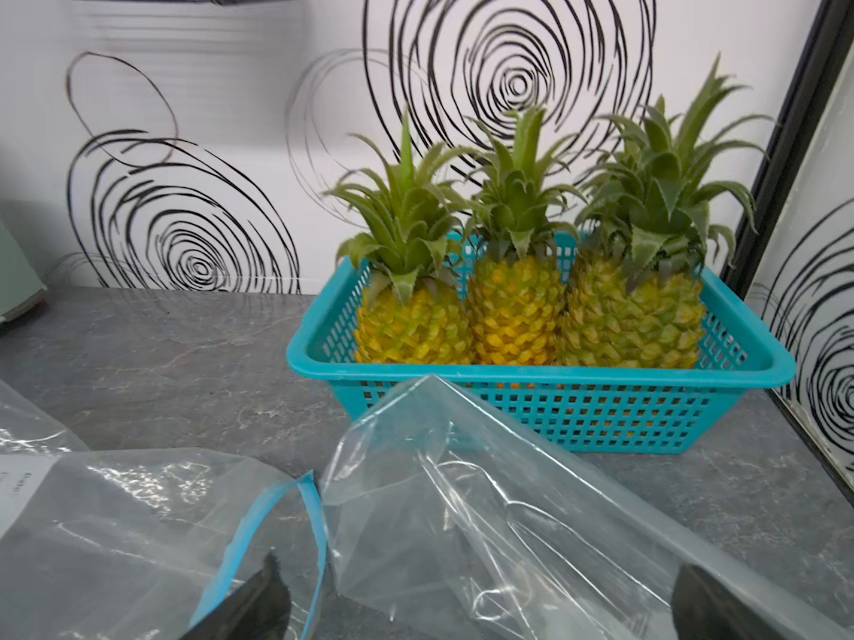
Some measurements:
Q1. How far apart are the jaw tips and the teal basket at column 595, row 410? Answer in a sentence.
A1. The teal basket at column 595, row 410 is 21.8 cm away.

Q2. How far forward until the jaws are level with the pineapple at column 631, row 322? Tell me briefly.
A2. Roughly 19.7 cm.

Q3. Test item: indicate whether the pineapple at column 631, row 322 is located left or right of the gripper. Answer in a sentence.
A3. Pretty sure it's right.

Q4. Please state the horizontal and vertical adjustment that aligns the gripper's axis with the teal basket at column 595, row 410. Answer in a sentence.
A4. It's 8.2 cm to the right and 7.7 cm down in the gripper's frame.

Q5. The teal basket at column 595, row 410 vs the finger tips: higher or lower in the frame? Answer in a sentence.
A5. The teal basket at column 595, row 410 is higher in the frame.

